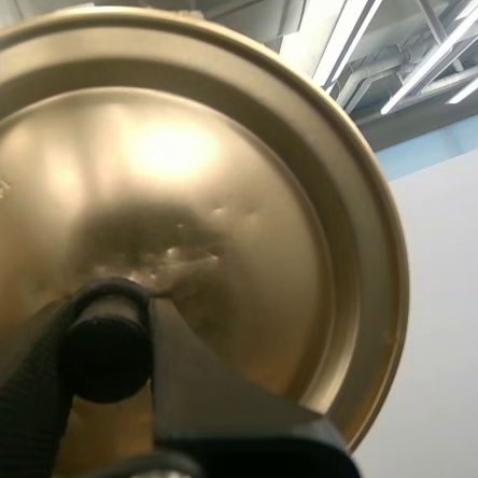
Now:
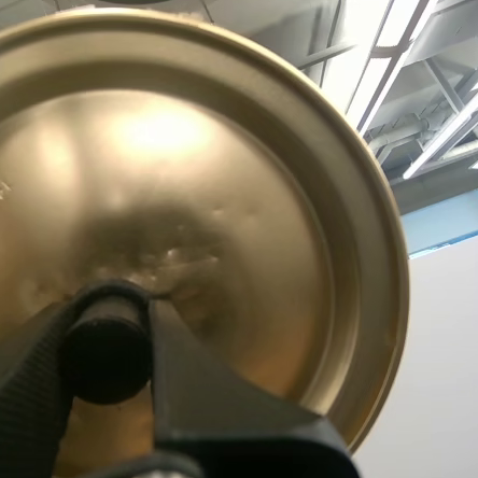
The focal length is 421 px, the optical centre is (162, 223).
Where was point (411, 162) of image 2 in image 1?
[390, 96]
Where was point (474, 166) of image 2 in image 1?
[450, 101]
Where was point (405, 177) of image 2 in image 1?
[383, 112]
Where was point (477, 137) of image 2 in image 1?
[456, 70]
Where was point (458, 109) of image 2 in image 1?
[440, 40]
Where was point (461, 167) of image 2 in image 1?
[438, 102]
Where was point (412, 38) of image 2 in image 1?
out of view
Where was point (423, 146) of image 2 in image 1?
[403, 80]
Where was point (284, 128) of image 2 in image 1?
moved
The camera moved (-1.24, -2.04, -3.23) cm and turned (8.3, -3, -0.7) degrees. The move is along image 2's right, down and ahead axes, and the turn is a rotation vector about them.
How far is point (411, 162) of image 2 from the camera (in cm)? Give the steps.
Same point in image 1: (390, 96)
Lens distortion: small
Corrected for the turn = (390, 96) rotated by (-8.3, 3, 0.7) degrees = (413, 160)
Parallax in x = 413 − 411 = 2 px, too small to triangulate
Depth ≈ 447.9 cm
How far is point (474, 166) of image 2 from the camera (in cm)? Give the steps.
Same point in image 1: (450, 101)
Lens distortion: small
Corrected for the turn = (450, 101) rotated by (-8.3, 3, 0.7) degrees = (475, 165)
Parallax in x = 475 − 474 = 1 px, too small to triangulate
Depth ≈ 448.2 cm
